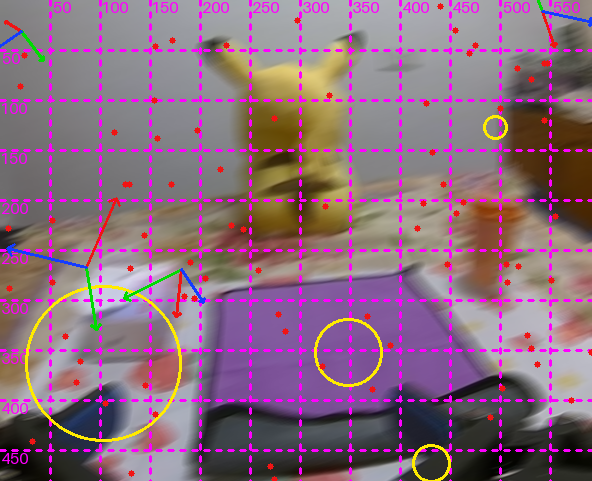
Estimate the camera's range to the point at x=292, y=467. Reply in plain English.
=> Its depth is about 28.6 centimeters.
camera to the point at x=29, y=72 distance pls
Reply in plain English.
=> Approximately 148.1 centimeters.
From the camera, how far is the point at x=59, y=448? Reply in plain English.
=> The depth is 6.8 centimeters.
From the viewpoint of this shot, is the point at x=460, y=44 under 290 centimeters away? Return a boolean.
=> true
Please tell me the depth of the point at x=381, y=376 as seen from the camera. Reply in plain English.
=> That's 39.7 centimeters.
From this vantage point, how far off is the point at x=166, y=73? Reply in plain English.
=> About 162.5 centimeters from the camera.
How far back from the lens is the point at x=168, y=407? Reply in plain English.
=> Somewhere near 36.1 centimeters.
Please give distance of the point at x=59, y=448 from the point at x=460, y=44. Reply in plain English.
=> About 216.8 centimeters, straight-line.
